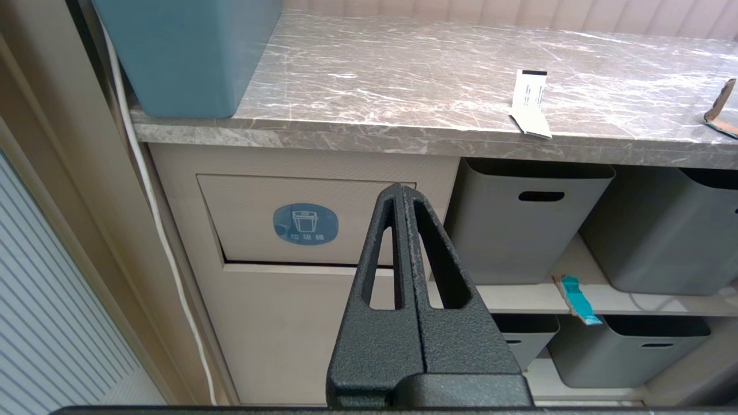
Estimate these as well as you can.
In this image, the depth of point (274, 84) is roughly 50 centimetres.
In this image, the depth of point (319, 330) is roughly 78 centimetres.
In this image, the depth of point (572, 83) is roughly 59 centimetres.
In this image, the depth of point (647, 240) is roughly 72 centimetres.
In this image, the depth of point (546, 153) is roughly 46 centimetres.
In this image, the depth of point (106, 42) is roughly 36 centimetres.
